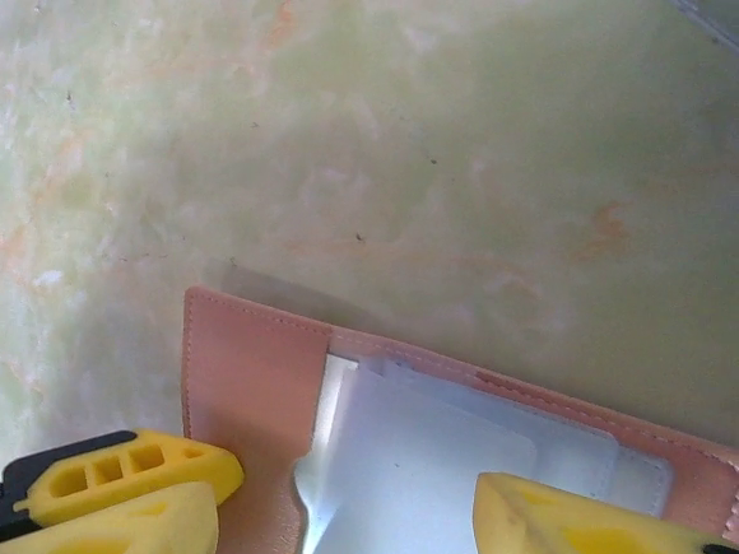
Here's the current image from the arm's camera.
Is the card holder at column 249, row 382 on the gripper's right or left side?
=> Should be left.
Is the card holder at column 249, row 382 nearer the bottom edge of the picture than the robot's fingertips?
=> Nope.
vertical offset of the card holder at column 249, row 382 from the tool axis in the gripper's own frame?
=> It's 2.1 cm down in the gripper's frame.
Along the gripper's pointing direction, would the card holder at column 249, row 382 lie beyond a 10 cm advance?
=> Nope.
